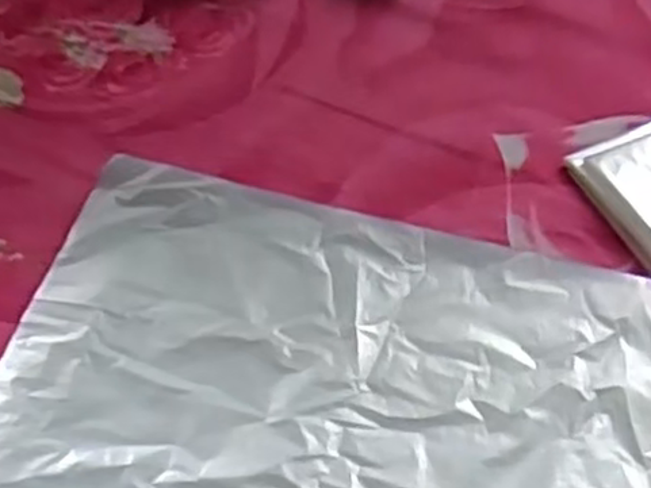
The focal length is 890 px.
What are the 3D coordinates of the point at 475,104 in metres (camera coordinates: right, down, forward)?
(0.085, -0.078, 0.511)

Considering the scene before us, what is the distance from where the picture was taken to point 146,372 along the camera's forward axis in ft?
1.371

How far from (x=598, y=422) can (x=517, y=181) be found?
14.5 centimetres

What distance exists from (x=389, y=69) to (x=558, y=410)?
230mm

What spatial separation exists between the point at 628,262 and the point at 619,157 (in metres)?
0.062

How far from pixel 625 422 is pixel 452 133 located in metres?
0.190

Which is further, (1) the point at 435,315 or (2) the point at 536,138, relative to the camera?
(2) the point at 536,138

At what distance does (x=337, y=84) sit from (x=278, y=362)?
7.24 inches

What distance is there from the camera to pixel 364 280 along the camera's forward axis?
0.440 m

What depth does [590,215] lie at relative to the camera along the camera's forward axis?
18.33 inches

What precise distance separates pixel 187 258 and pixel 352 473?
13.9 cm

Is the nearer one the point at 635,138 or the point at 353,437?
the point at 353,437

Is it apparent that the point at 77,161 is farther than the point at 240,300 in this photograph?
Yes

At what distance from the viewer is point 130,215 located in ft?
1.529

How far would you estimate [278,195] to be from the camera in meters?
0.469

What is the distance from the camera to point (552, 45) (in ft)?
1.753

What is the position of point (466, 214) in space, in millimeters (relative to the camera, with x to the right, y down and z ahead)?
(75, -15, 473)

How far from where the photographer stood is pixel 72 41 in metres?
0.553

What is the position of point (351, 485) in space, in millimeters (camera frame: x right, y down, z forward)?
(11, 106, 383)

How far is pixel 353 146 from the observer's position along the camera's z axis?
0.498 m

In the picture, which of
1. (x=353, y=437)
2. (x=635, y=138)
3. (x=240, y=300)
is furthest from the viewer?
(x=635, y=138)

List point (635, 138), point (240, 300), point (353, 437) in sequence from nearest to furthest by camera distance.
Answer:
point (353, 437) → point (240, 300) → point (635, 138)

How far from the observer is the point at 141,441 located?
0.398 metres
